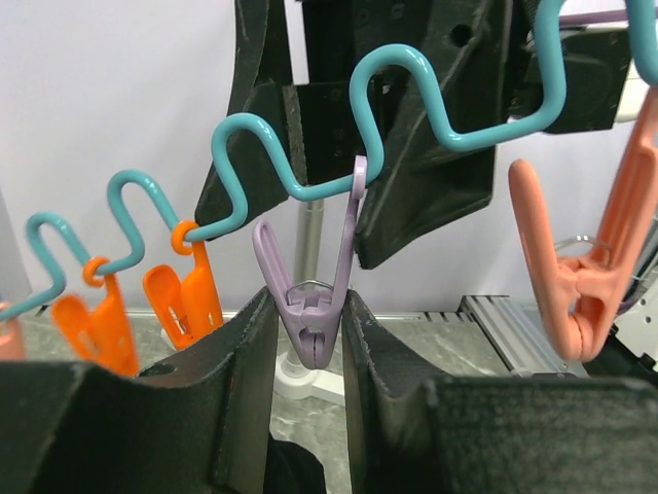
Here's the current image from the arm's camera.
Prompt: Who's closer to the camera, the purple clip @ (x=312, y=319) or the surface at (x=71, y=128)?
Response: the purple clip @ (x=312, y=319)

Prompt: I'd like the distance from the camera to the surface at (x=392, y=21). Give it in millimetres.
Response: about 158 millimetres

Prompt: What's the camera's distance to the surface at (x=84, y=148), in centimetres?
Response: about 51.7 centimetres

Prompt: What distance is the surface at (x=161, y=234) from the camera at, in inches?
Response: about 23.3 inches

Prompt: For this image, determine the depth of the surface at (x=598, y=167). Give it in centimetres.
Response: about 63.3 centimetres

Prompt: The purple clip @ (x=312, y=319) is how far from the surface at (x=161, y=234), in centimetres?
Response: about 52.0 centimetres

